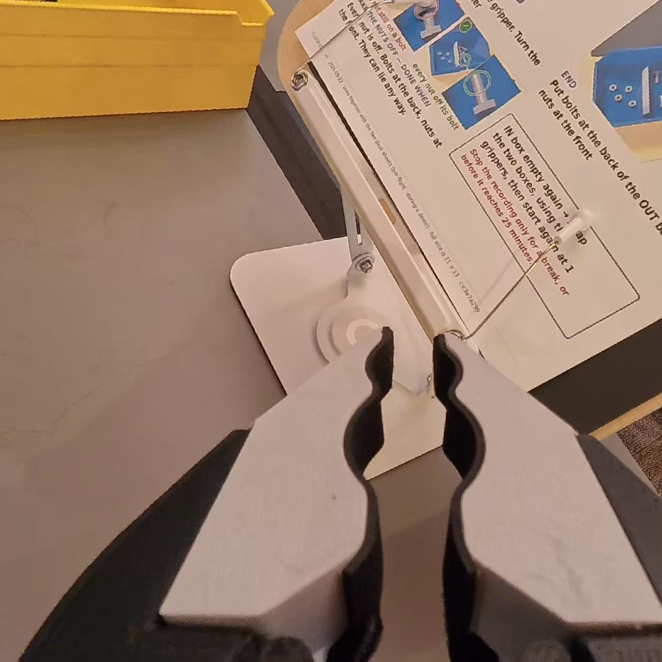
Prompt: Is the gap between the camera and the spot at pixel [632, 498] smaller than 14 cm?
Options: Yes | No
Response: Yes

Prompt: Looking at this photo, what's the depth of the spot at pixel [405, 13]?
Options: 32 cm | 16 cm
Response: 32 cm

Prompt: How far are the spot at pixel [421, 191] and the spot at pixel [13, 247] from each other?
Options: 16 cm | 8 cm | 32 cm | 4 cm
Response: 32 cm

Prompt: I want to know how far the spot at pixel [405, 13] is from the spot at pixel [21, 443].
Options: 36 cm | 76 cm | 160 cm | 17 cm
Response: 36 cm

